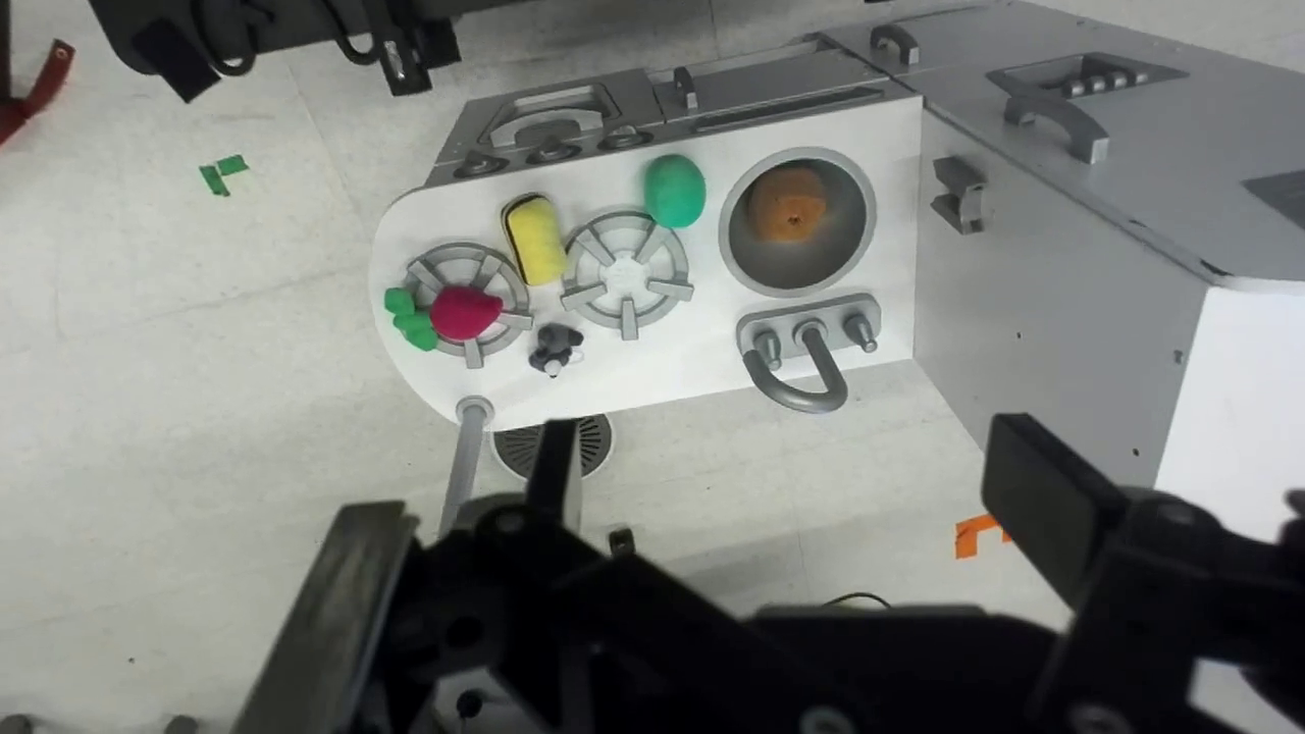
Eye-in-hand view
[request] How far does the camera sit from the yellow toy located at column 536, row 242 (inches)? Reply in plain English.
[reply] The estimated depth of the yellow toy located at column 536, row 242 from the camera is 28.1 inches.
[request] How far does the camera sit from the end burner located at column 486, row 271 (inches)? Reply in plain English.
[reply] The estimated depth of the end burner located at column 486, row 271 from the camera is 30.5 inches.
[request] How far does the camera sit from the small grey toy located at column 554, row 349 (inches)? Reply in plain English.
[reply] The estimated depth of the small grey toy located at column 554, row 349 from the camera is 32.2 inches.
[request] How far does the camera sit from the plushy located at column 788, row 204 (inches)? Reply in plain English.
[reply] The estimated depth of the plushy located at column 788, row 204 from the camera is 30.2 inches.
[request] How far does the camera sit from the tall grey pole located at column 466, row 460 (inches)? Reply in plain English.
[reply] The estimated depth of the tall grey pole located at column 466, row 460 from the camera is 32.0 inches.
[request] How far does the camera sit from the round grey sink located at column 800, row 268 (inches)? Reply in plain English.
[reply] The estimated depth of the round grey sink located at column 800, row 268 from the camera is 32.3 inches.
